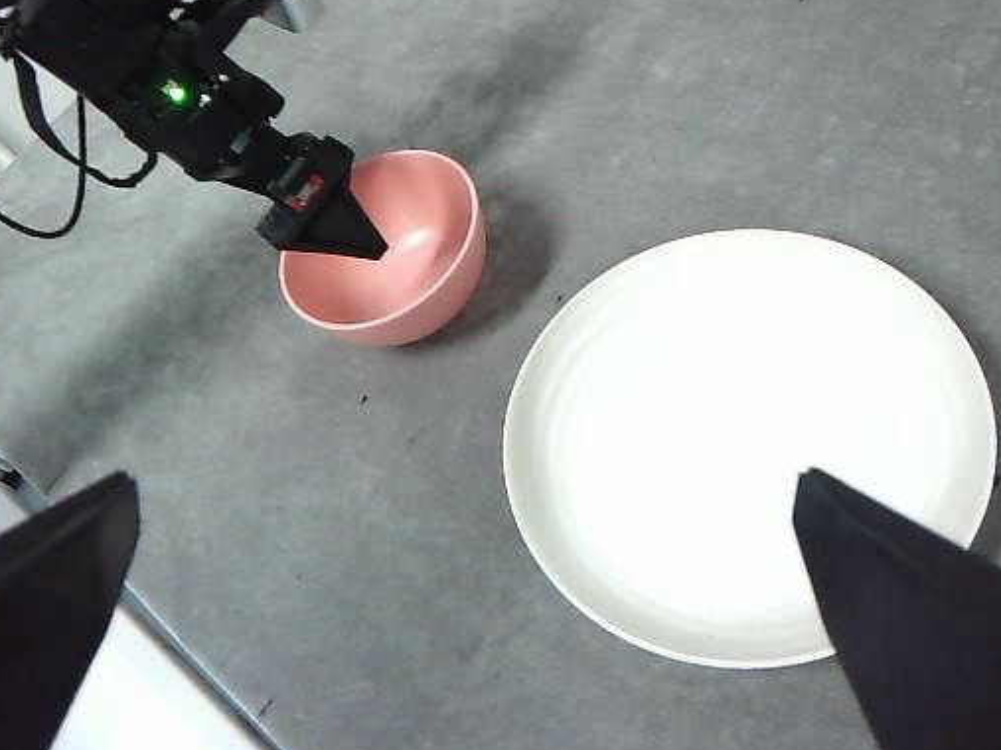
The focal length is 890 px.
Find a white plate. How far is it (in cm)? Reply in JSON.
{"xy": [729, 362], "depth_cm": 42.1}
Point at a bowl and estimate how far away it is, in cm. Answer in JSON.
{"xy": [417, 194], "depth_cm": 52.4}
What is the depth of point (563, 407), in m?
0.432
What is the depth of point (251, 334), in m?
0.562
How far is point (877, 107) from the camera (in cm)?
47.6
